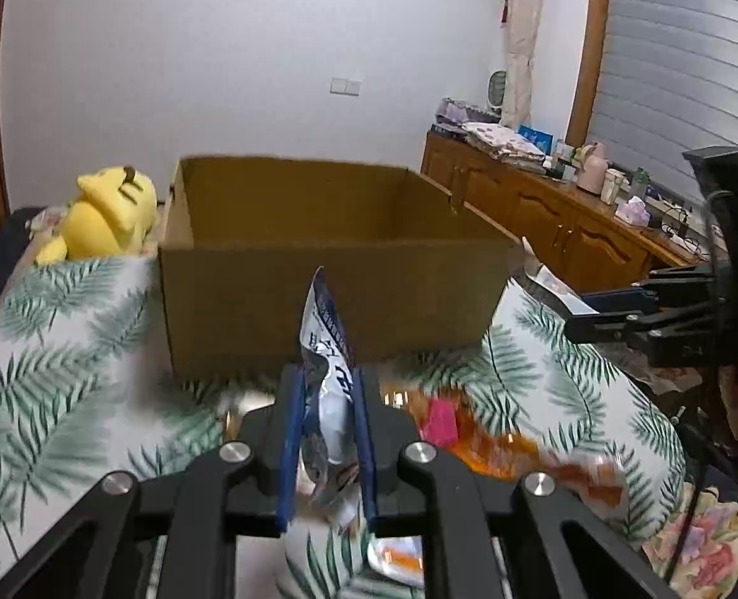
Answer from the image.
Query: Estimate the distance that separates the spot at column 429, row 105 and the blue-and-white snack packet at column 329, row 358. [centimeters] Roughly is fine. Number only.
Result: 237
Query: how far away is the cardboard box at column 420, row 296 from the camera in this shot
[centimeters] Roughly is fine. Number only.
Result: 32
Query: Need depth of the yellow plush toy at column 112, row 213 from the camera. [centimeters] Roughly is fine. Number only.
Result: 73
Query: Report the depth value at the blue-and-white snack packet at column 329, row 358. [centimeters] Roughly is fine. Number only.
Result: 13
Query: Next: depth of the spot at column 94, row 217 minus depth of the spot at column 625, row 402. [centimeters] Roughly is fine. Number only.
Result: 35
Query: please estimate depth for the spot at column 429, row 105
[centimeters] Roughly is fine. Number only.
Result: 214
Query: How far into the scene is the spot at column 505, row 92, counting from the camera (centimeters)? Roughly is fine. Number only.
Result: 187
